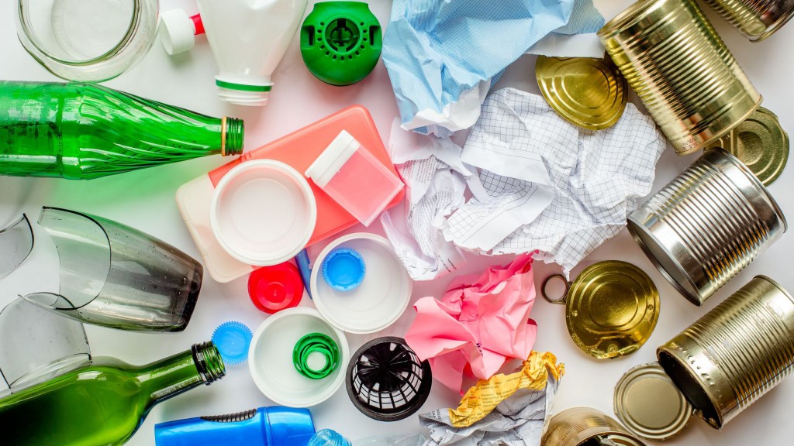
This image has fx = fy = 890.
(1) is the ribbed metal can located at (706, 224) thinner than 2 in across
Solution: no
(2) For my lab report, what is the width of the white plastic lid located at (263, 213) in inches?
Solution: 3.2 in
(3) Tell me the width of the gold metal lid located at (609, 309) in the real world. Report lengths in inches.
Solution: 3.1 in
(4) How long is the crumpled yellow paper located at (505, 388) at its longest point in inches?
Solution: 3.5 in
